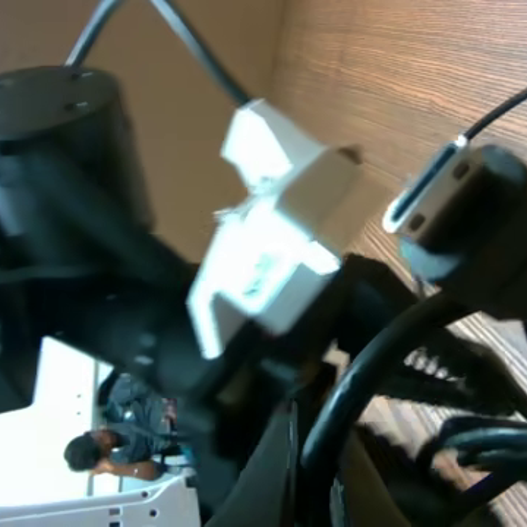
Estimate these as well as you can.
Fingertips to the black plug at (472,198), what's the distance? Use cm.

Roughly 5.9 centimetres.

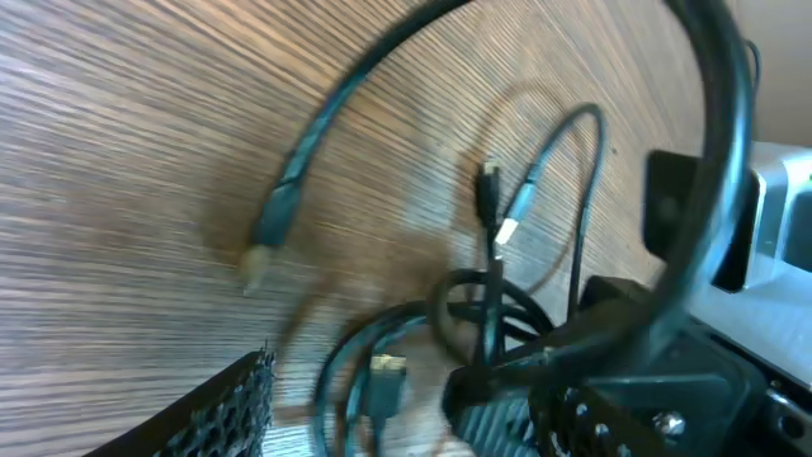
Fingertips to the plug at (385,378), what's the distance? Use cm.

Roughly 7.0 centimetres.

